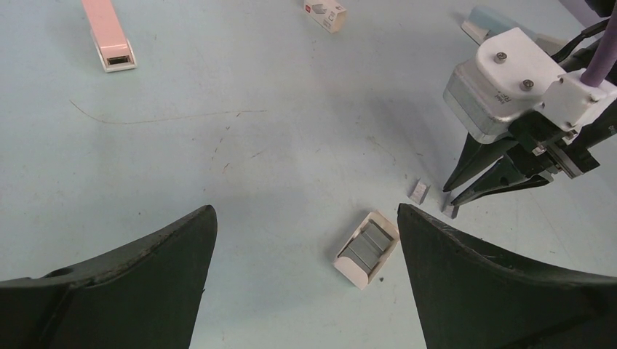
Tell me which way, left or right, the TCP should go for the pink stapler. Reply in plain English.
I'd say left.
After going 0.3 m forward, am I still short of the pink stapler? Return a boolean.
False
